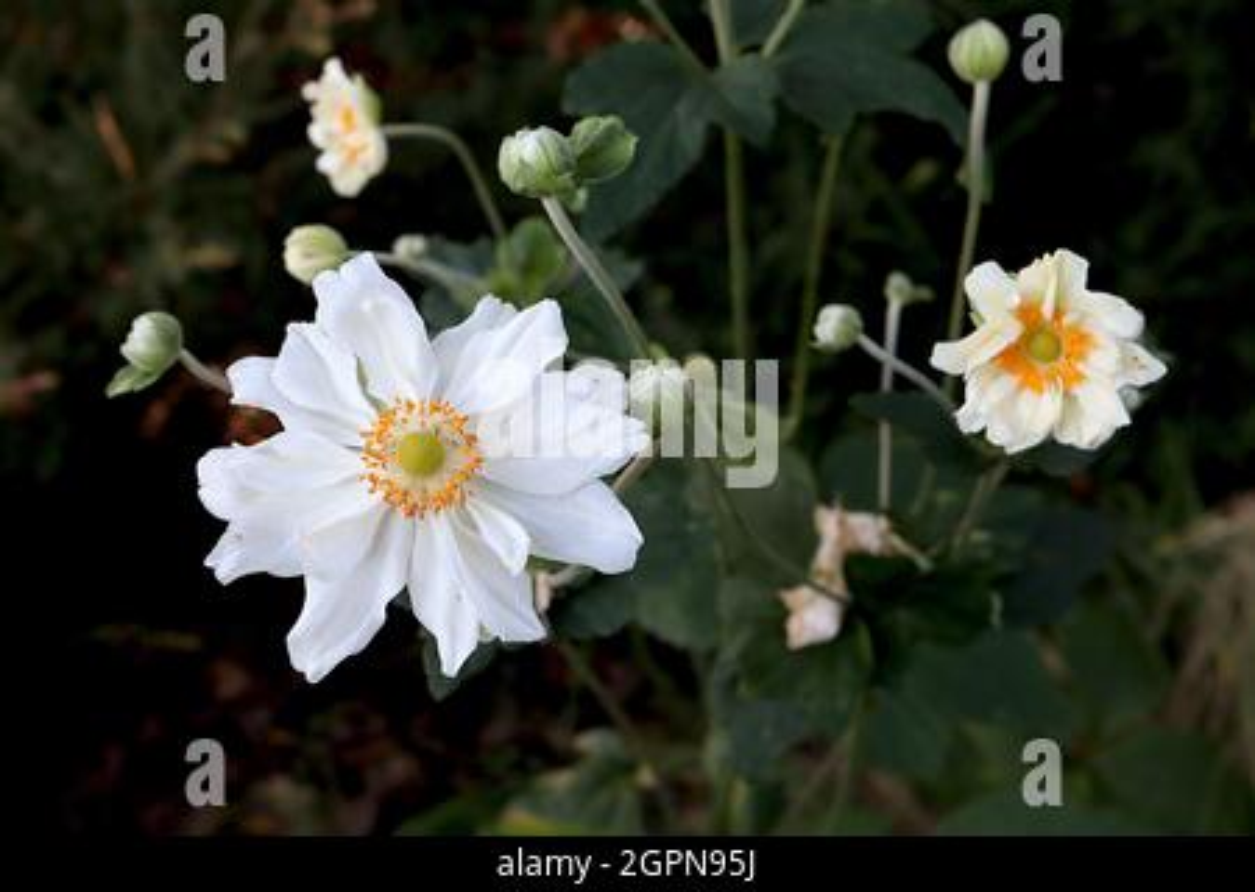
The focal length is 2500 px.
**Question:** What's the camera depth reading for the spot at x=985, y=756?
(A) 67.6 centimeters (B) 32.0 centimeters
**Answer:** (A)

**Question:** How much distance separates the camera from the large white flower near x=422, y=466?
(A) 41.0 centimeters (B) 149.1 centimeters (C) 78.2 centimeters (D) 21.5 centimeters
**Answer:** (A)

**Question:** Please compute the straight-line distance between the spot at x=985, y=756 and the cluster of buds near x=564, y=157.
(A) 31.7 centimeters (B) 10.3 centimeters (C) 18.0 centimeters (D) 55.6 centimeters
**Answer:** (A)

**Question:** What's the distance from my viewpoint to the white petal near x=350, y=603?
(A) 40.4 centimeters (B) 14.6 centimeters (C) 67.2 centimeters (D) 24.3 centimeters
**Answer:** (A)

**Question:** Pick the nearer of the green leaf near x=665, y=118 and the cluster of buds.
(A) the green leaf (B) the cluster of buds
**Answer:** (B)

